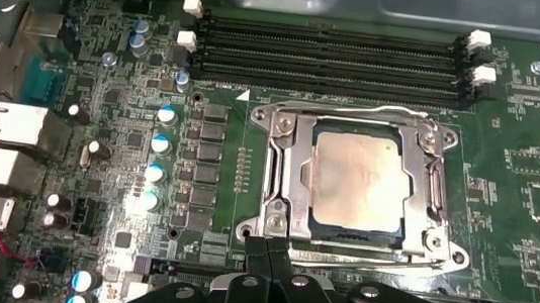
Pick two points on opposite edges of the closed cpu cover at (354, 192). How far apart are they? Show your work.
Physical span ≈ 7.4 cm
Edges: (351, 267), (359, 109)
Span in pixels = √((359 - 351)² + (267 - 109)²) = 158 px
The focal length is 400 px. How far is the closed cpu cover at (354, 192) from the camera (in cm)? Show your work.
Depth = focal length · physical span / span in pixels = 400 · 7.4 / 158 = 18.7 cm
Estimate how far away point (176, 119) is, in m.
0.20
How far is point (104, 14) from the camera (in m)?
0.22
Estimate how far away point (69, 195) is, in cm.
18.3
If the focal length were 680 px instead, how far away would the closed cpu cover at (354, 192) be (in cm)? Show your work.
Depth = focal length · physical span / span in pixels = 680 · 7.4 / 158 = 31.8 cm
